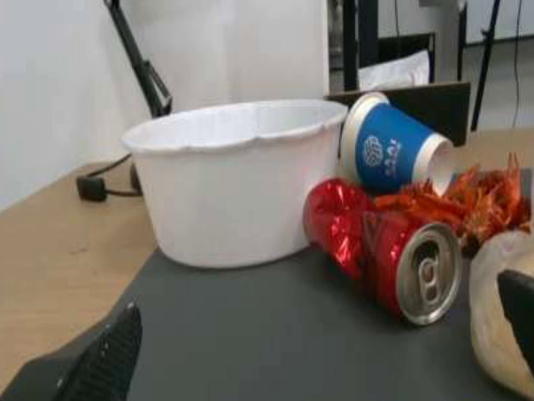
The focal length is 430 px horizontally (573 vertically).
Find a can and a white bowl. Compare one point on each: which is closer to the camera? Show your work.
Can: at (412, 275), depth: about 27.9 cm
White bowl: at (228, 173), depth: about 35.0 cm
Depths: 27.9 < 35.0
Closer: can
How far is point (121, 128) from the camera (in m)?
0.853
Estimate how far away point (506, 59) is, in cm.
259.1
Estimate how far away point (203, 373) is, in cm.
27.0
